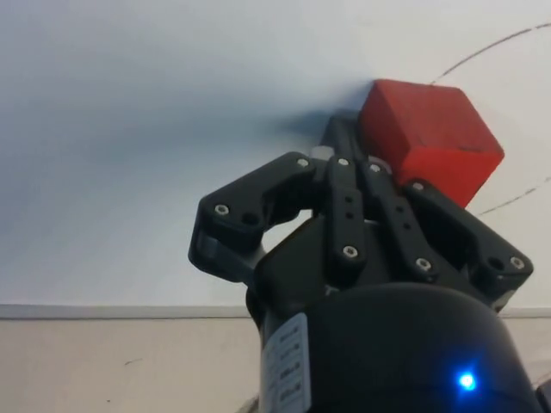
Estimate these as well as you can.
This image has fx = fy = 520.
As the crow flies, the cube at (428, 138) to the spot at pixel (60, 89) is 16.3 cm.
The estimated distance from the spot at pixel (121, 44) to the spot at pixel (511, 28) is 17.1 cm.
The camera sees the cube at (428, 138) at a depth of 21.4 cm.
Looking through the camera, the spot at pixel (43, 163) is about 27.0 cm away.
The distance between the lens and the spot at pixel (101, 65) is 23.2 cm.
The camera is separated from the spot at pixel (121, 44) by 22.6 cm.
The segment joining the spot at pixel (101, 65) and the spot at pixel (43, 163) has a length of 6.9 cm.
A string stretched from the spot at pixel (160, 321) to the spot at pixel (316, 359) would measure 32.2 cm.
